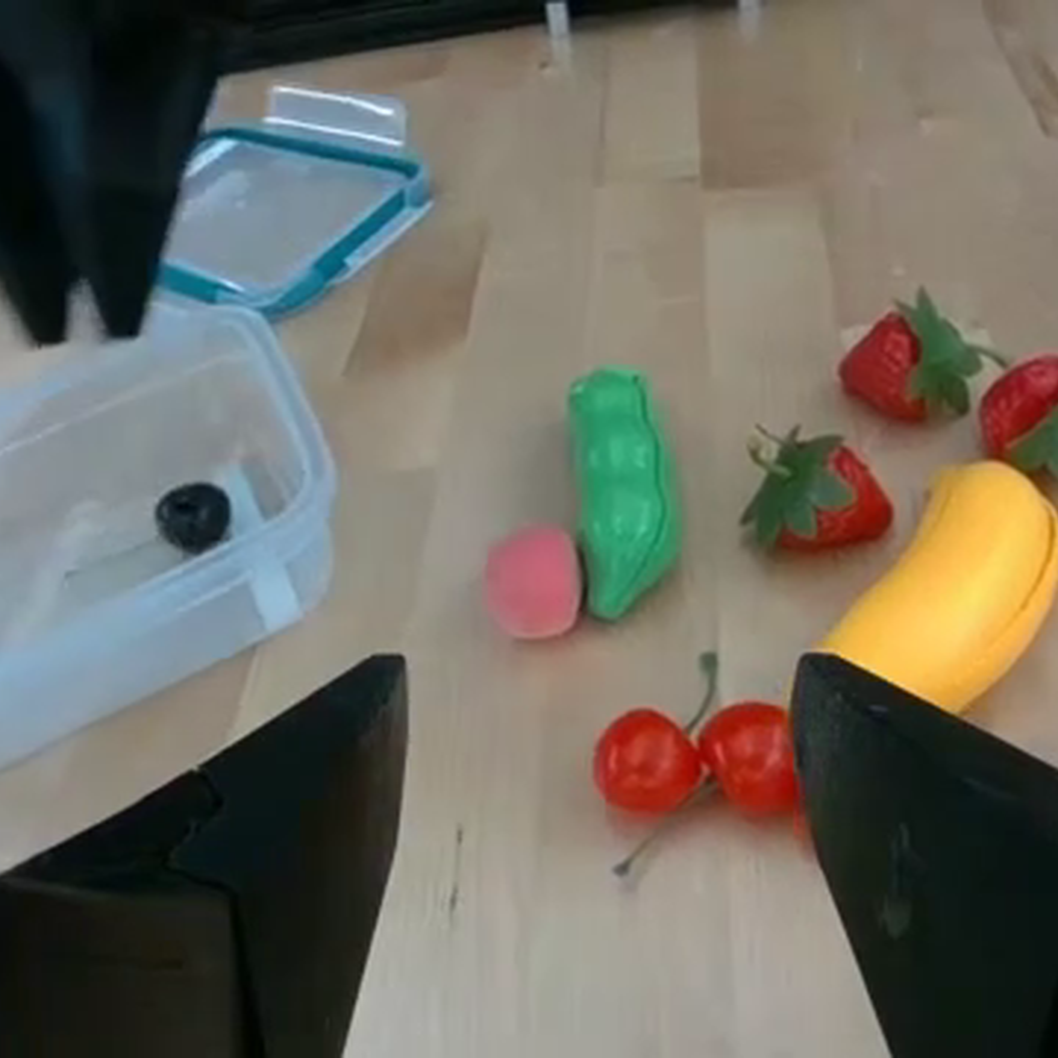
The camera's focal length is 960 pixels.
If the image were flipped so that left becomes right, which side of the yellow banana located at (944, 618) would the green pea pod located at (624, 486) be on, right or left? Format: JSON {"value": "right"}
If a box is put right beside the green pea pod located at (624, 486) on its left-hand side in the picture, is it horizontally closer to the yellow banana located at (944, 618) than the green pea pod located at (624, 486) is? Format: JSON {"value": "no"}
